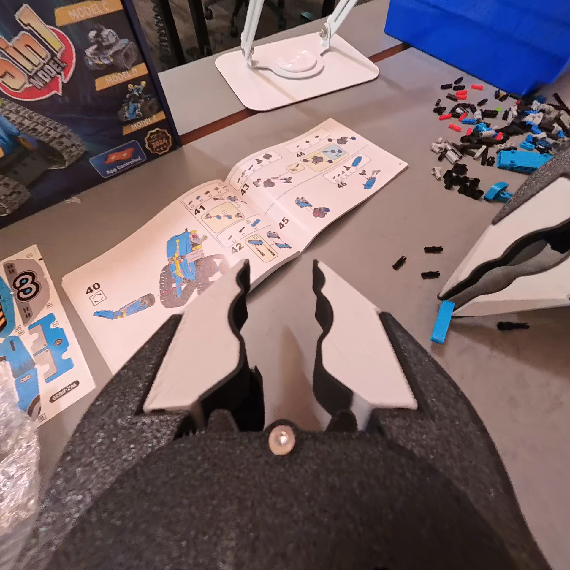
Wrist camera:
### Need depth of the point at (227, 263) from the camera. Write numbers in words.
two hundred fifteen millimetres

### need distance the point at (113, 238) to the point at (65, 60)
Write numbers in words.
one hundred forty millimetres

### Need depth of the point at (193, 431) from the camera. Write numbers in words.
sixty-two millimetres

### I wonder if the point at (545, 194) is further away from the camera than the point at (65, 60).
no

### Is the point at (95, 291) less than 90 millimetres away from where the picture was taken?
no

### Is the gap between the camera and the point at (208, 244) smaller than 100 millimetres?
no

